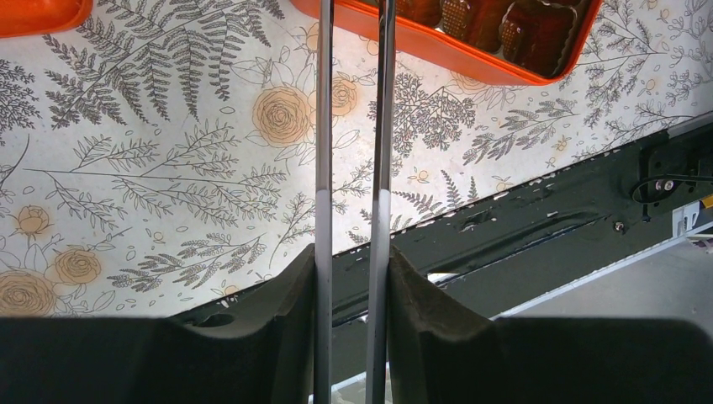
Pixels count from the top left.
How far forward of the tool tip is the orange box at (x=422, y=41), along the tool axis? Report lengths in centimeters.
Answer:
Around 13.5cm
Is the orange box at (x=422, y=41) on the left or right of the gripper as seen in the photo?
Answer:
Right
